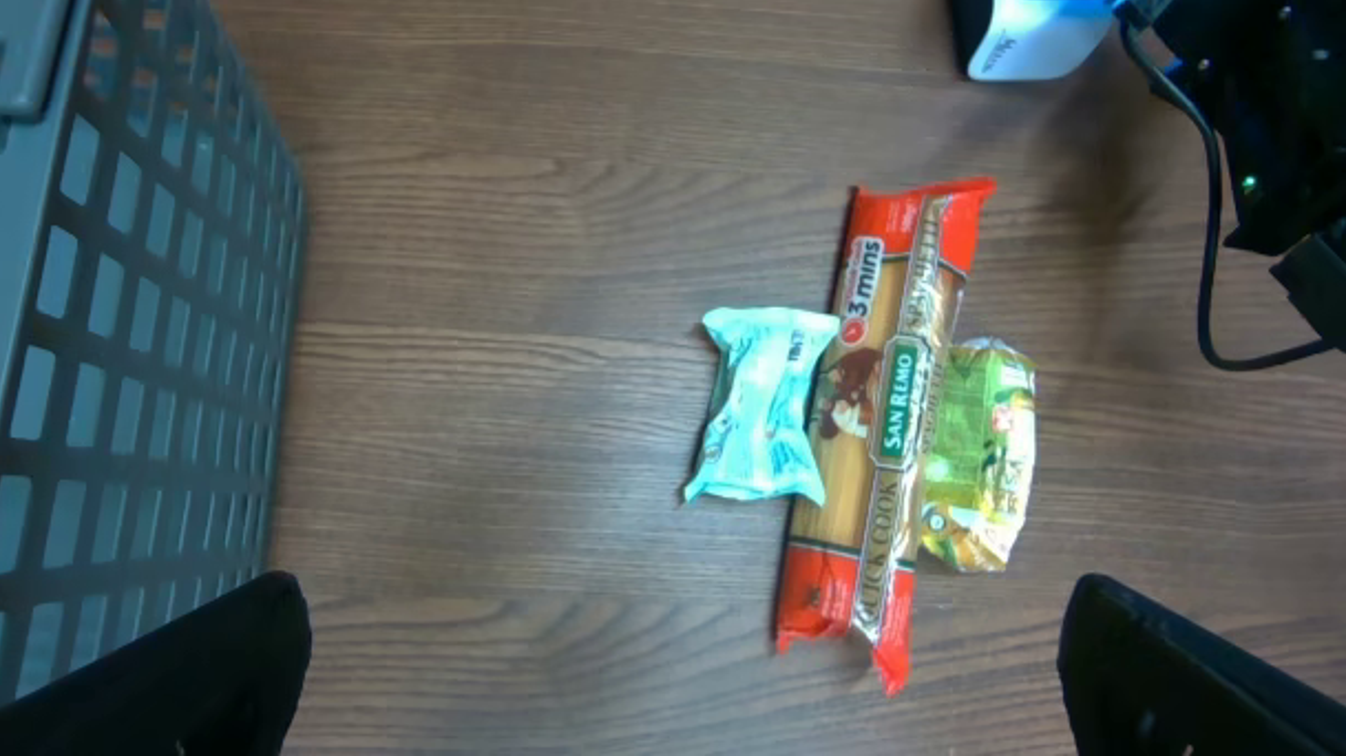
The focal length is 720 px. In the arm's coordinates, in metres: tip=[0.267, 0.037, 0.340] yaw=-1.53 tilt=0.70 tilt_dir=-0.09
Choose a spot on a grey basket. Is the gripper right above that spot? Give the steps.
Grey basket: at (135, 215)
Where the gripper would land: (608, 551)
Offset right in the picture: about -0.178 m
Offset up in the picture: about 0.120 m
Picture right, in the arm's axes = (cos(yaw), sin(yaw)) = (cos(-1.53), sin(-1.53)) = (0.041, -0.999)
Picture up, in the arm's axes = (-sin(yaw), cos(yaw)) = (0.999, 0.041)
Move = offset right * picture right + offset up * picture up = -0.178 * (0.041, -0.999) + 0.120 * (0.999, 0.041) = (0.113, 0.183) m
New position = tip + move = (0.267, 0.037) + (0.113, 0.183) = (0.380, 0.220) m
Length of the move = sqrt(0.113^2 + 0.183^2) = 0.215 m
Lined up (within 0.02 m)? 0.215 >= 0.02, so no
